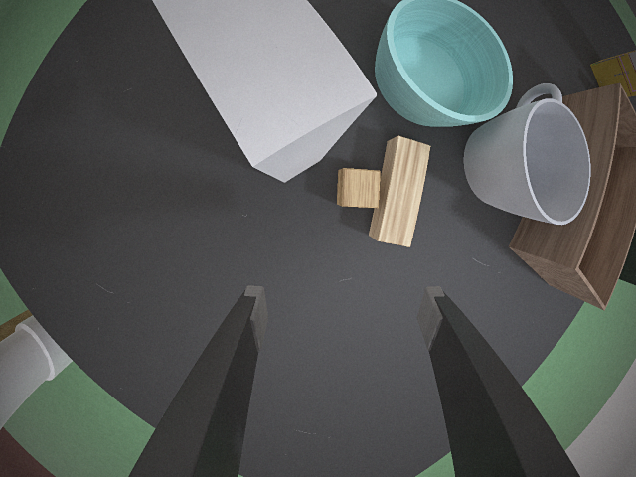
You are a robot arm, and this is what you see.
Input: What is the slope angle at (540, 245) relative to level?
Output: 90°
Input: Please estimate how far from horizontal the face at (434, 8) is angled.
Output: 86°
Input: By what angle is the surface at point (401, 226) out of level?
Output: 0°
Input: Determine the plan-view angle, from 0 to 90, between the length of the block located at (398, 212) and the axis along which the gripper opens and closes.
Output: 79°
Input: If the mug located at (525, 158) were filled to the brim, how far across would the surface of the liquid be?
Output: 9 centimeters
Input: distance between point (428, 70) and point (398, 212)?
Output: 14 centimeters
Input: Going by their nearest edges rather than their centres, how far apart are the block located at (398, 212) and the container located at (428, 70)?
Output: 2 centimeters
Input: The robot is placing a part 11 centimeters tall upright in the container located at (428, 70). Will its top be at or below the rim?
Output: No
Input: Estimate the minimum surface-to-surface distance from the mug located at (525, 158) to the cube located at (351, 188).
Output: 9 centimeters
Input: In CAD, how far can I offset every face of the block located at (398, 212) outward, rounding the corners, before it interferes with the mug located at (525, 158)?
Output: 5 centimeters
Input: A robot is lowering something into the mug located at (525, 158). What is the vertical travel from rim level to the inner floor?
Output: 8 centimeters
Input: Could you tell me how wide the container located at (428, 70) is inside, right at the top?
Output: 10 centimeters
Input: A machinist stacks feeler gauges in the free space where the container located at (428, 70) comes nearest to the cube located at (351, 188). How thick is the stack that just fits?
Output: 5 centimeters
